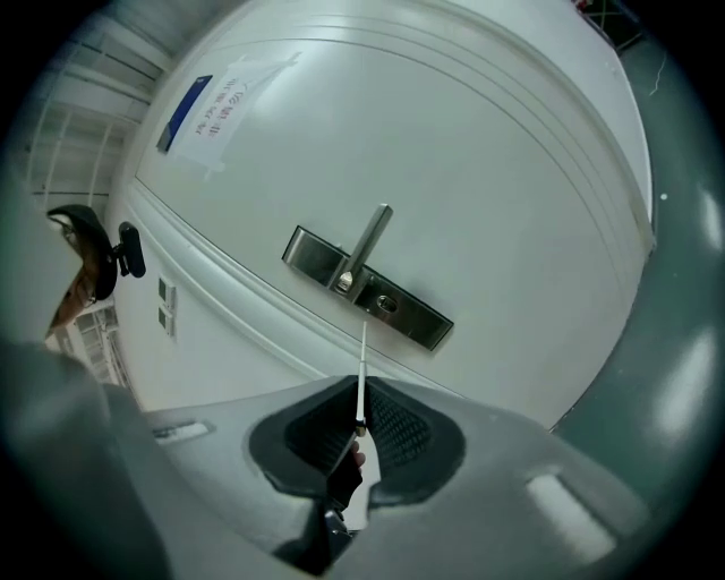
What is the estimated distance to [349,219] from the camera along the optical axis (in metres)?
0.264

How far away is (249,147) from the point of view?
24.0cm

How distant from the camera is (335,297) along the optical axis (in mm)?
298

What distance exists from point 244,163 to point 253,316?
12.01 inches

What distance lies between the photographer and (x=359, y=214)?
10.26 inches

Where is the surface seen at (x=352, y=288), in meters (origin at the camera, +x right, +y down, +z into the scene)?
(-0.018, -0.002, 0.281)

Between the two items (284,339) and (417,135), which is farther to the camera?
(284,339)

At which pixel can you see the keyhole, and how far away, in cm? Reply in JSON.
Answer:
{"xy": [387, 303], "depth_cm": 28.2}

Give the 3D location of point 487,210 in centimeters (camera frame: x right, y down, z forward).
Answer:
(21.0, -13.5, 23.8)

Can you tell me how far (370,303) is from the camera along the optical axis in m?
0.285

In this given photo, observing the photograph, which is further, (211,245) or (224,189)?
(211,245)

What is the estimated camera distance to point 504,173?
217 mm

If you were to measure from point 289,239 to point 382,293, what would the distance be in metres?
0.186

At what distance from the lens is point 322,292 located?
29.8cm

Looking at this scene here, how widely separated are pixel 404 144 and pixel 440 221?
0.463ft

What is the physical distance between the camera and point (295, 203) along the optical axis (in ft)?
0.864

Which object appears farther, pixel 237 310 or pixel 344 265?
pixel 237 310

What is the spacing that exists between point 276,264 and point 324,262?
0.096 metres
